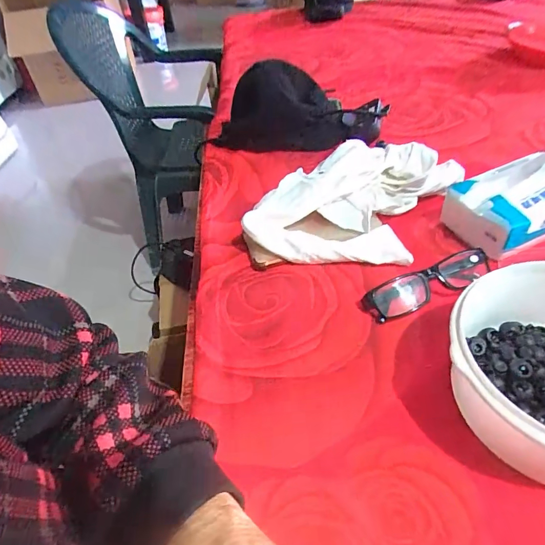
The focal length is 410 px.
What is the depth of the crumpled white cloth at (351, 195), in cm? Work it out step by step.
Opposite edges: (249, 254), (463, 169)
Real size ≈ 28.1 cm
Apparent size = sqrt((463 - 249)^2 + (254 - 169)^2) = 230 px
Depth = focal length * real size / apparent size = 410 * 28.1 / 230 = 50.1 cm
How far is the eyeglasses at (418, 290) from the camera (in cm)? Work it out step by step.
Opposite edges: (364, 312), (486, 255)
Real size ≈ 13.4 cm
Apparent size = sqrt((486 - 364)^2 + (312 - 255)^2) = 135 px
Depth = focal length * real size / apparent size = 410 * 13.4 / 135 = 40.7 cm
